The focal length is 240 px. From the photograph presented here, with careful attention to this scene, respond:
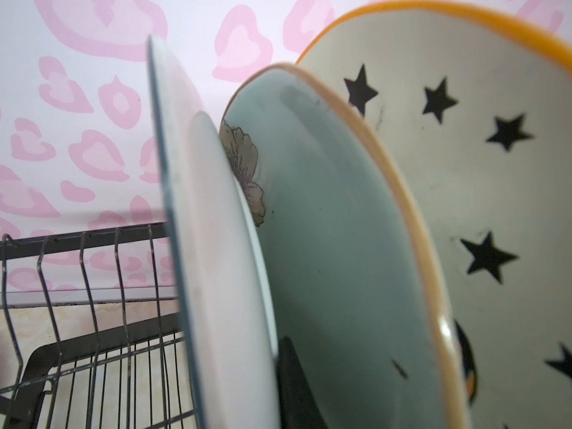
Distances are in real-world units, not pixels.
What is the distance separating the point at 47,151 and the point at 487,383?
39.4cm

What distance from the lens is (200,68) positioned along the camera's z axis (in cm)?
24.0

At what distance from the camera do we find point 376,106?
0.12 m

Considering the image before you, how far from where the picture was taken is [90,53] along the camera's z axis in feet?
0.69

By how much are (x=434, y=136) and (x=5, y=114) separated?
369 mm

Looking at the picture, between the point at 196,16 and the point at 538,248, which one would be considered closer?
the point at 538,248

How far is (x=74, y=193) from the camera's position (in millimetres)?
283

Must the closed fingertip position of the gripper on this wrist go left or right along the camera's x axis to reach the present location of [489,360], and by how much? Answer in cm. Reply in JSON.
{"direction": "right", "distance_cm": 7.7}

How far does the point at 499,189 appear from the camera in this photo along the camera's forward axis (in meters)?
0.08

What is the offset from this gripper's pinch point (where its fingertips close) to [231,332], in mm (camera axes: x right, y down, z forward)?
(-3, -23, -35)

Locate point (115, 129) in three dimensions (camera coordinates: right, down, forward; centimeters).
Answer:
(-19.4, -9.0, 25.3)

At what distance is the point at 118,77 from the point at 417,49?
0.27m

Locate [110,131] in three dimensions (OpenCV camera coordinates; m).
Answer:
(-0.199, -0.088, 0.252)

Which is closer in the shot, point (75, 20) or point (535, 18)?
point (75, 20)

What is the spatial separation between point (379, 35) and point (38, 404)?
44.7cm

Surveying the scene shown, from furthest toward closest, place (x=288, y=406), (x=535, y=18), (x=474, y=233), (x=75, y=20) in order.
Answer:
(x=535, y=18)
(x=75, y=20)
(x=474, y=233)
(x=288, y=406)

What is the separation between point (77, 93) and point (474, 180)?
0.33 metres

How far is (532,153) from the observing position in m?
0.07

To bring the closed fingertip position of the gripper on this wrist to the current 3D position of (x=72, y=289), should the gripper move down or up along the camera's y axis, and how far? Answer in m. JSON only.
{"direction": "down", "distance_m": 0.072}

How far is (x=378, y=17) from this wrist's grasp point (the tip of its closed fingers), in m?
0.13

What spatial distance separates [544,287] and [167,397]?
1.271 ft

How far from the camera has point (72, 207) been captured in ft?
0.97

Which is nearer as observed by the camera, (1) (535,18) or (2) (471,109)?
(2) (471,109)

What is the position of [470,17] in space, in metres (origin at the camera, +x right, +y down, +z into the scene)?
(0.051, -0.051, 0.073)

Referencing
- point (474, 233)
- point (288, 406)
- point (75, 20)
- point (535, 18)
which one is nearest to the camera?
point (288, 406)

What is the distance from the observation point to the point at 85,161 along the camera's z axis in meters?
0.26

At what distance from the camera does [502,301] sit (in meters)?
0.08
